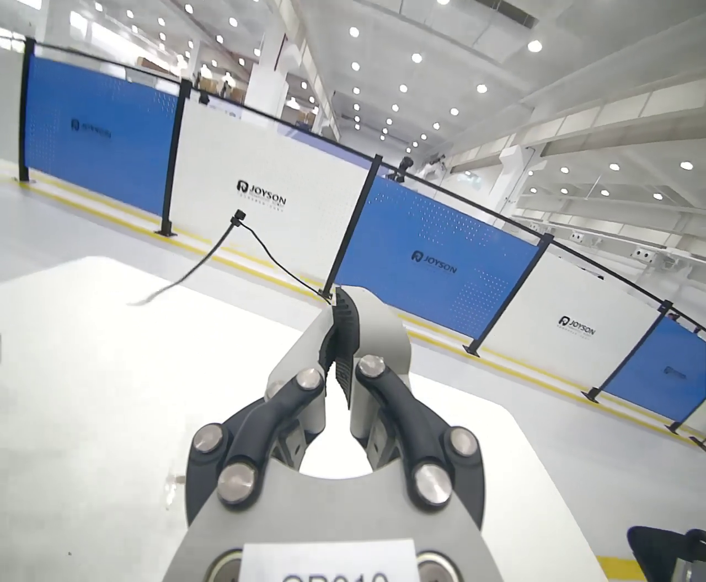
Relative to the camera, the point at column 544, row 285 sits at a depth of 217 cm.
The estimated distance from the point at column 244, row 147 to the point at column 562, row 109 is 481 cm.
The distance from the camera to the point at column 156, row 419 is 31 cm.
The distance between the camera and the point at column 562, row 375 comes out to 243 cm.
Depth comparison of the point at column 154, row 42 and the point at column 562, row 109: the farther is the point at column 154, row 42.
